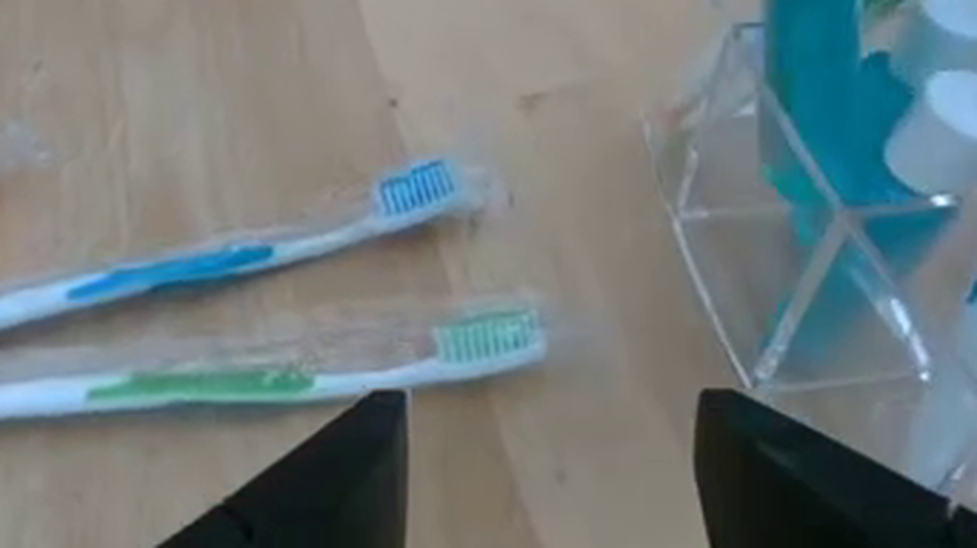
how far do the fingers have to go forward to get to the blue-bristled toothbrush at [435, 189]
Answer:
Roughly 18.9 centimeters.
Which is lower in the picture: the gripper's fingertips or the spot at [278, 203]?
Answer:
The gripper's fingertips.
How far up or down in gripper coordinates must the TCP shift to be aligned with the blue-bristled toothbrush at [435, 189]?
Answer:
Down: 2.5 centimeters.
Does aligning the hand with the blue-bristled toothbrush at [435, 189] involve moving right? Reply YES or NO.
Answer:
NO.
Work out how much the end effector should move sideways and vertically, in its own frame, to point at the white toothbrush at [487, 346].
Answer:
Left: 0.4 centimeters, then down: 5.6 centimeters.
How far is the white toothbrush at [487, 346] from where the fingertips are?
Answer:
Roughly 15.0 centimeters.
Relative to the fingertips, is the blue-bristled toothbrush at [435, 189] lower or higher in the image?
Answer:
Higher.
